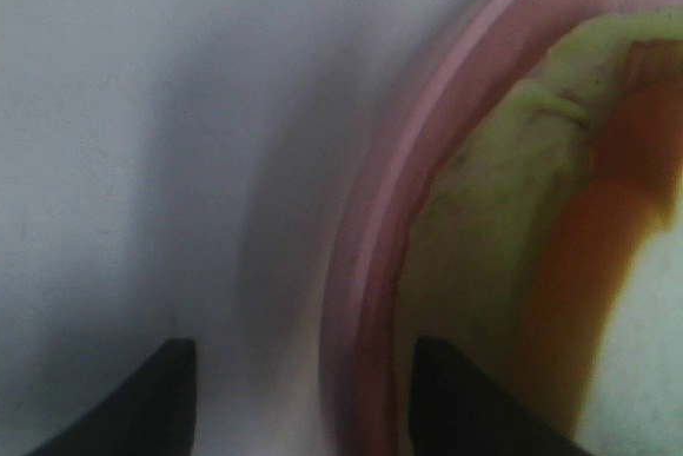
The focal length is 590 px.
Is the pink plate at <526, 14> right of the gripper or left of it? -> Looks like right.
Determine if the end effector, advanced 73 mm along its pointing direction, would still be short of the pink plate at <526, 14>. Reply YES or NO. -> NO.
